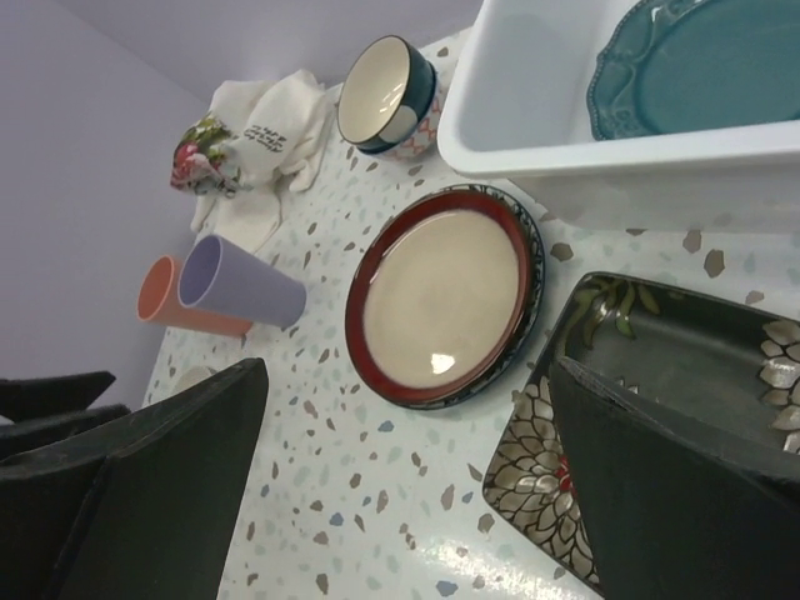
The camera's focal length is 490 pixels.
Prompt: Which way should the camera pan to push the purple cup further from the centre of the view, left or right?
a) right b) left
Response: a) right

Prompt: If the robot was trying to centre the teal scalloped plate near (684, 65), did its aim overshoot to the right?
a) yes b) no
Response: b) no

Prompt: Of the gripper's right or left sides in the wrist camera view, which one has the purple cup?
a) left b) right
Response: a) left

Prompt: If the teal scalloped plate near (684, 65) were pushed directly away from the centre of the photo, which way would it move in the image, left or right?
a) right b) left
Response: a) right

